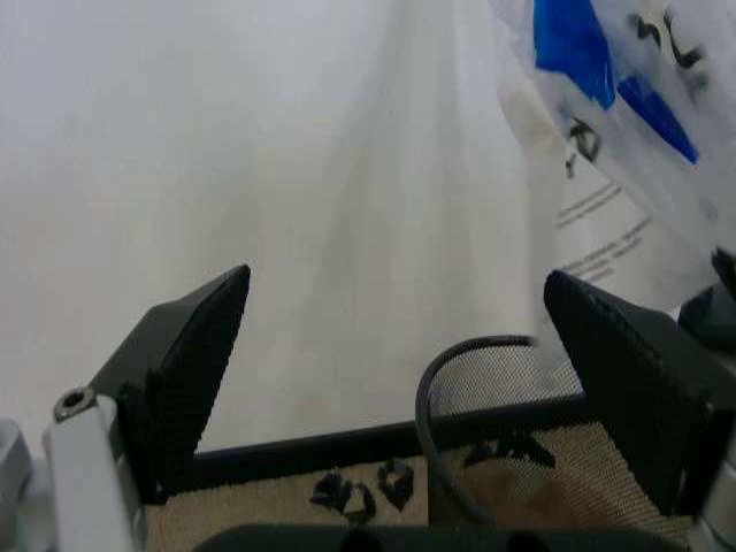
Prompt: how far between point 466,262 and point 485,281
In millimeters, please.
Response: It's about 44 mm.

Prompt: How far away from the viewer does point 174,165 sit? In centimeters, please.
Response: It's about 47.4 cm away.

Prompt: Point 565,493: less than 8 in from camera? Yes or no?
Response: no

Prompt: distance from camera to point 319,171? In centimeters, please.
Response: Roughly 50.8 cm.

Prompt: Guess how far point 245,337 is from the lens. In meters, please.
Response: Around 0.544 m.

